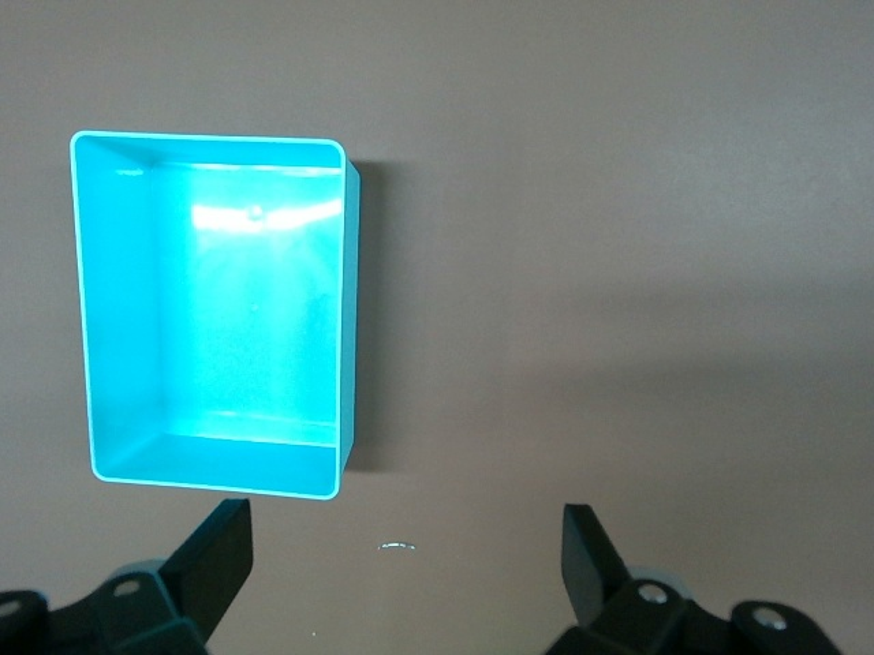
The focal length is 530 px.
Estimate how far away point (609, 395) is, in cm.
56.0
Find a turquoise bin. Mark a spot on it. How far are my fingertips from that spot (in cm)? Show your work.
Where the fingertips would meet: at (408, 533), depth ≈ 16.4 cm
Turquoise bin: at (216, 242), depth ≈ 56.0 cm
Forward = object depth - fingertip depth = 56.0 - 16.4 = 39.6 cm
Right of the fingertips ≈ -22.8 cm
Down from the fingertips ≈ -15.9 cm
Distance = √(forward² + right² + down²) = √(39.6² + (-22.8)² + (-15.9)²) = 48.4 cm
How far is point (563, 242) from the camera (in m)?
0.541
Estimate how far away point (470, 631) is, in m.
0.609
